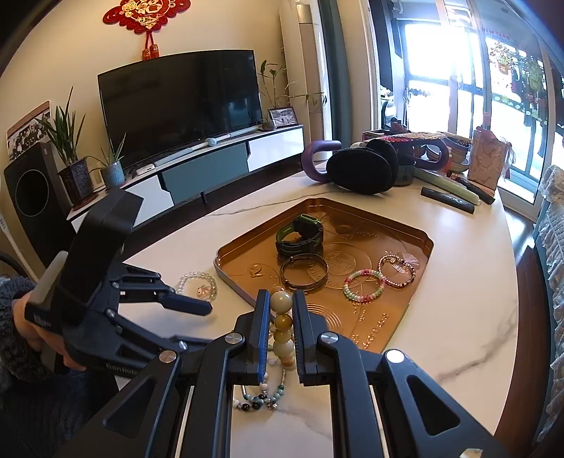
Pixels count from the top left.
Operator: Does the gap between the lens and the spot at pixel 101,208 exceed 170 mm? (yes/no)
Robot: No
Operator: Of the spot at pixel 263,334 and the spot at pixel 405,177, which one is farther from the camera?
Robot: spot at pixel 405,177
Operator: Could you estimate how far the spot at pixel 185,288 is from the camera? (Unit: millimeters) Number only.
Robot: 278
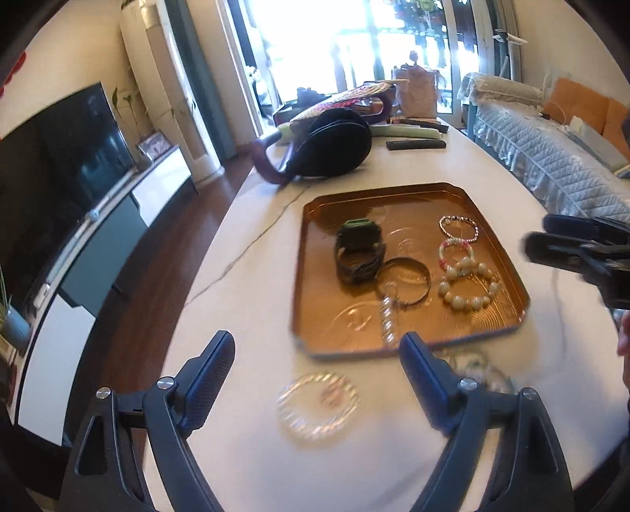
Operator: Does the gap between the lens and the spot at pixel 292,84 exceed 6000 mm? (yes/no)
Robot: No
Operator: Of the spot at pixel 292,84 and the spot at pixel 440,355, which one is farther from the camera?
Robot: spot at pixel 292,84
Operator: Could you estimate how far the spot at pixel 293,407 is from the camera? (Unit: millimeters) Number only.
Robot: 181
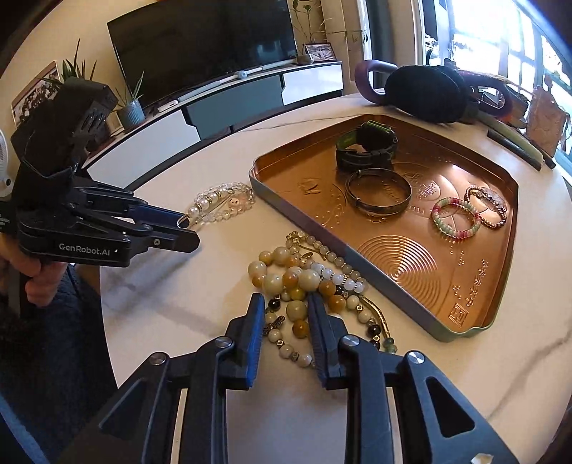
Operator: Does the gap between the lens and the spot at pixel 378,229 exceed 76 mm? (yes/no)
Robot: Yes
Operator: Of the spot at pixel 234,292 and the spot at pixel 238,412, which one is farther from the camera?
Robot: spot at pixel 234,292
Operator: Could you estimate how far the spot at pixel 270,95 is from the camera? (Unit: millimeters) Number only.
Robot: 1074
